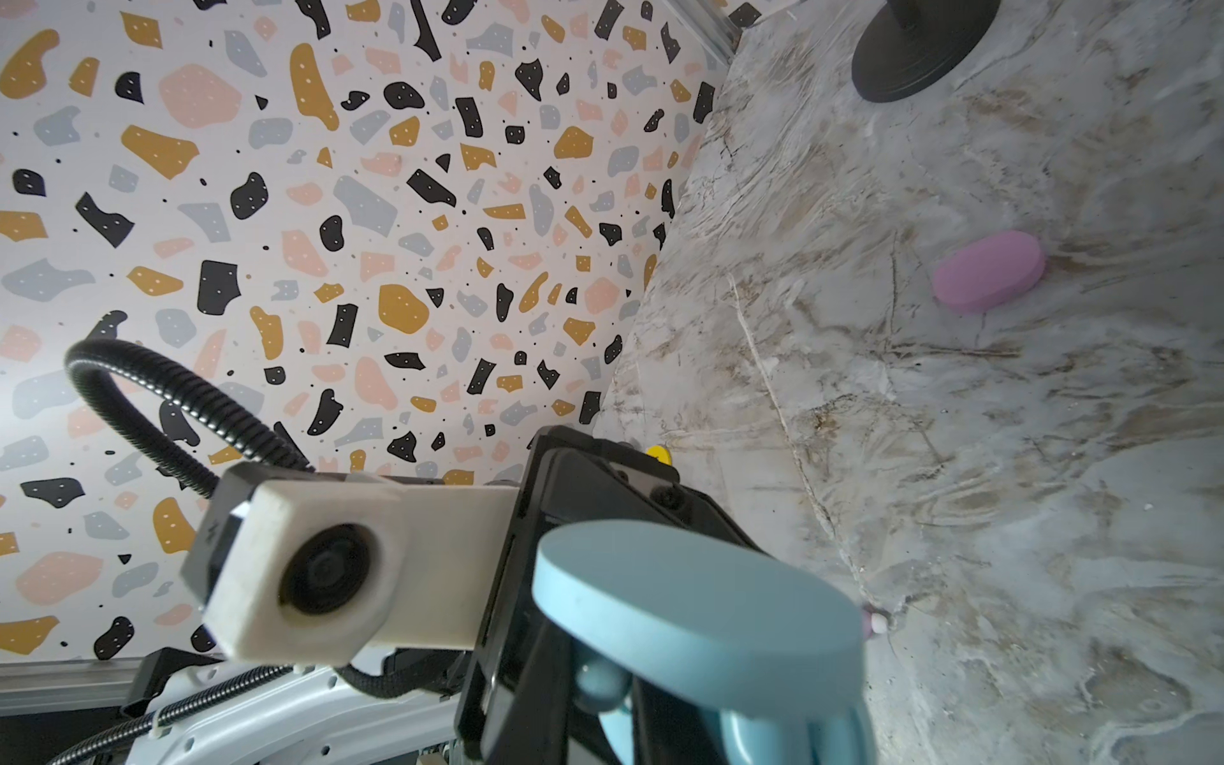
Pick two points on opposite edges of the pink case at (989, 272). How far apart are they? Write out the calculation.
Physical size ≈ 4.5 cm
Opposite edges: (974, 242), (1004, 302)
Apparent size = √((1004 − 974)² + (302 − 242)²) = 67 px
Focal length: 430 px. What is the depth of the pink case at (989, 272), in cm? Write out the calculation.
Depth = focal length × physical size ÷ apparent size = 430 × 4.5 ÷ 67 = 28.9 cm
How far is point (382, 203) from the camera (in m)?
0.526
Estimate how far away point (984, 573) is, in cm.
27.4
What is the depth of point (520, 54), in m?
0.555
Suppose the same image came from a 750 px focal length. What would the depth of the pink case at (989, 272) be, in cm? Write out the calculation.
Depth = focal length × physical size ÷ apparent size = 750 × 4.5 ÷ 67 = 50.4 cm
